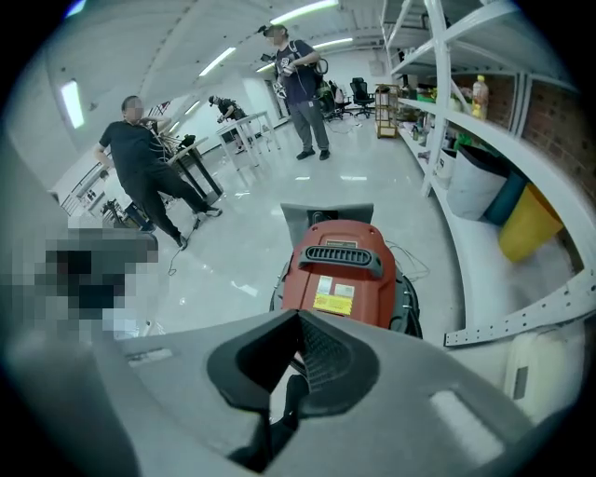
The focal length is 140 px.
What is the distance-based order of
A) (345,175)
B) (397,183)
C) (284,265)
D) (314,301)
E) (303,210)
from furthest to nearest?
(345,175)
(397,183)
(284,265)
(303,210)
(314,301)

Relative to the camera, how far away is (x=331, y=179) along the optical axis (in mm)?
1202

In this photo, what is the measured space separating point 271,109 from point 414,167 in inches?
237.17

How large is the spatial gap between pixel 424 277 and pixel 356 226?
569mm

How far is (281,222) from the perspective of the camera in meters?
1.01

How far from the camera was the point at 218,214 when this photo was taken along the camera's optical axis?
4.545 ft

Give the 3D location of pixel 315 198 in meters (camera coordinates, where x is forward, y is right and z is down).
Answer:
(1.082, 0.131, -0.324)

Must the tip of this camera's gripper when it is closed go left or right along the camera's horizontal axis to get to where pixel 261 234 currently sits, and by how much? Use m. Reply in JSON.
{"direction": "left", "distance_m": 0.265}

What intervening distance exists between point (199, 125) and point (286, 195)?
5.23 m

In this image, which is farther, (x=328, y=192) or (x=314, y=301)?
(x=328, y=192)

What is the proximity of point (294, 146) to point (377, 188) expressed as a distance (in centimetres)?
191.7

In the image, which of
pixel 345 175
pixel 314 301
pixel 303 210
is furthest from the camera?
pixel 345 175

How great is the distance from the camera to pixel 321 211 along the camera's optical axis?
1.174 ft

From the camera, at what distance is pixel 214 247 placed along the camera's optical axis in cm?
107.2

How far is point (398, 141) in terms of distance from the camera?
57.66 inches

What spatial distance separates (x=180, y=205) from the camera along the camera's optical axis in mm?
2199

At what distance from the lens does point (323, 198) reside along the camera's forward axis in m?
1.05

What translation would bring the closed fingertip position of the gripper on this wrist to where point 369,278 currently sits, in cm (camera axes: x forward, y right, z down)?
(9.8, 11.8, 0.8)

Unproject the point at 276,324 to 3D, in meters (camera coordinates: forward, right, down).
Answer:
(0.079, -0.014, 0.053)

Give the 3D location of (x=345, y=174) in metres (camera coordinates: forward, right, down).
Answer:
(1.203, 0.430, -0.605)

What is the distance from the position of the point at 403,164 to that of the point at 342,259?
1514 millimetres

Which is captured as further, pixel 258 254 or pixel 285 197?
pixel 285 197

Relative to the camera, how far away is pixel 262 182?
1586 mm

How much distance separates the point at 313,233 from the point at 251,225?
905 millimetres

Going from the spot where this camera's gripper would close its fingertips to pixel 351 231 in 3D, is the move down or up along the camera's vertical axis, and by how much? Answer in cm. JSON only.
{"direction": "up", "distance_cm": 6.9}

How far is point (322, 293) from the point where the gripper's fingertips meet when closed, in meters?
0.12

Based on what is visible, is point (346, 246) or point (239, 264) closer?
point (346, 246)
